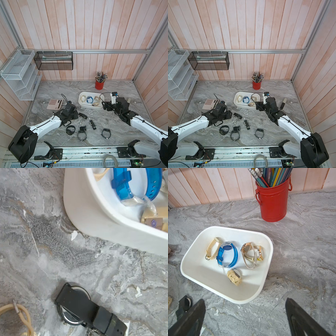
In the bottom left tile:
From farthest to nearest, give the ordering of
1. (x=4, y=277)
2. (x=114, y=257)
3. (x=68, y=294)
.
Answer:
1. (x=114, y=257)
2. (x=68, y=294)
3. (x=4, y=277)

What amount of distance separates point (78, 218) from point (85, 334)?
121 millimetres

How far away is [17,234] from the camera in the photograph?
0.474 ft

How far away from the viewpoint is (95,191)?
4.70 inches

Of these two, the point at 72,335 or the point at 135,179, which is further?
the point at 135,179

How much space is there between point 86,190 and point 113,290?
0.400 ft

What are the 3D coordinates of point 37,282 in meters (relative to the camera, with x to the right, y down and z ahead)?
(-0.049, 0.030, 0.147)

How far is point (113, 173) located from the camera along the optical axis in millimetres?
224

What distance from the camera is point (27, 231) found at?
0.151 meters

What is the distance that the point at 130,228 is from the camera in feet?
0.454

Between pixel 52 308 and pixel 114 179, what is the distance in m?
0.168

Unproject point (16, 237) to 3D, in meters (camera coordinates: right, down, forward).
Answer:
(-0.070, -0.015, 0.143)

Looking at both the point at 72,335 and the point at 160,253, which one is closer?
the point at 72,335

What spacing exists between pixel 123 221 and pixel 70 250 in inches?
2.63

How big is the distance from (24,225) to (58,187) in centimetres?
6.2

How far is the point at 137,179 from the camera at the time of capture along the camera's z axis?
0.808ft

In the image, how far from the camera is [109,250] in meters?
0.206

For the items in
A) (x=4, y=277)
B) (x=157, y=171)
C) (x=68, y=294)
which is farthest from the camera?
(x=157, y=171)

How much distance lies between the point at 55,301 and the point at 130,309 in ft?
0.362

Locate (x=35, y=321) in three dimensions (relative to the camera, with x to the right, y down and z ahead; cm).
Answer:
(-4.9, 6.7, 13.9)

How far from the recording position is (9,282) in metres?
0.132

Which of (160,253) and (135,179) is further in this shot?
(135,179)

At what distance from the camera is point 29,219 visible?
15.4cm
